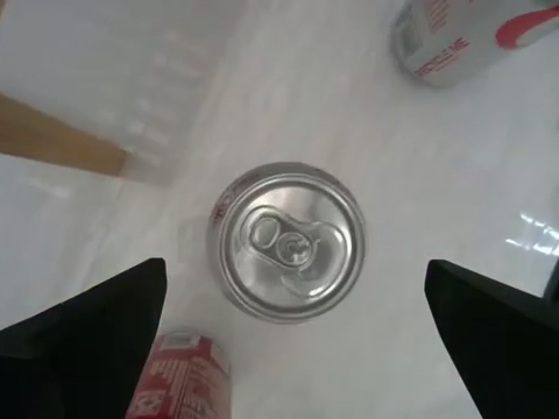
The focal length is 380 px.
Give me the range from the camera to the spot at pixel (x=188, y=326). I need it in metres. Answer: 0.248 metres
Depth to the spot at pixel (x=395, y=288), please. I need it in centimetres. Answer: 26.4 centimetres
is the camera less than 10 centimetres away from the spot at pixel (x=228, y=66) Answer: no
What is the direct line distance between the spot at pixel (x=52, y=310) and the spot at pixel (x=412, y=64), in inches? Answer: 9.8 inches
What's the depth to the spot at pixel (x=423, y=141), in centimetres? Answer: 26.5 centimetres
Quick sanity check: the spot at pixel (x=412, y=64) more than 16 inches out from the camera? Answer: no
